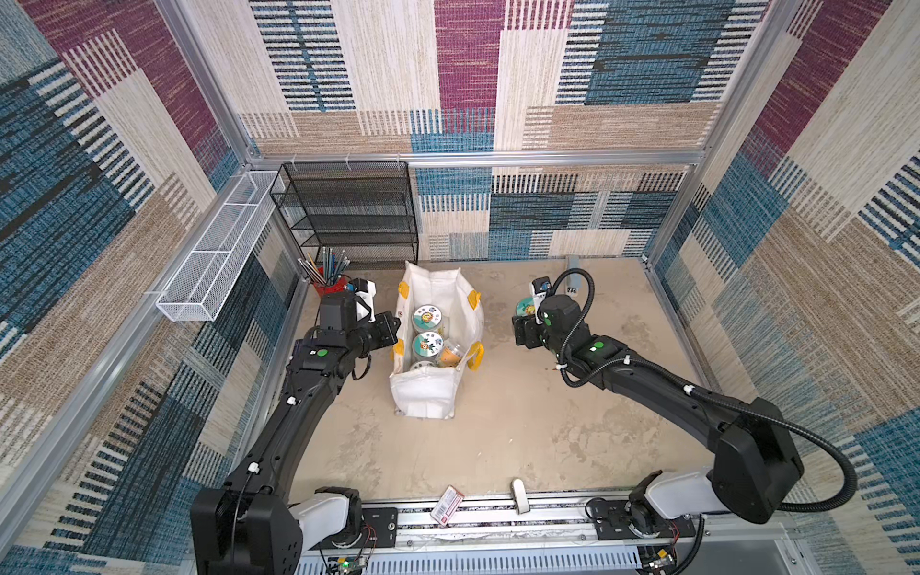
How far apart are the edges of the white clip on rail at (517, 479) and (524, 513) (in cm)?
6.8
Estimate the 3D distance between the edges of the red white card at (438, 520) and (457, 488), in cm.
7.1
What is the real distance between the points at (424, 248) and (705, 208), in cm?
83.0
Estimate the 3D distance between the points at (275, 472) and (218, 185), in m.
0.72
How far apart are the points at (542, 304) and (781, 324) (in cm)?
52.9
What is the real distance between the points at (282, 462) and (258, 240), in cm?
56.8
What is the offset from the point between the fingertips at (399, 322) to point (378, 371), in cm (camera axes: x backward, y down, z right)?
9.0, 9.2, -2.7
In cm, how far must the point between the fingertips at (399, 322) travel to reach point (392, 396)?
16.6
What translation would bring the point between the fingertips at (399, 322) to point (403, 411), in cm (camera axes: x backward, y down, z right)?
-7.0, 22.3, -0.4
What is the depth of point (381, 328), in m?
0.72
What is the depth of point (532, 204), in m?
1.10
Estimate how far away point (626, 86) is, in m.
0.84
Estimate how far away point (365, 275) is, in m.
1.21
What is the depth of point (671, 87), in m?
0.84
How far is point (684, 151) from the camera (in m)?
0.96
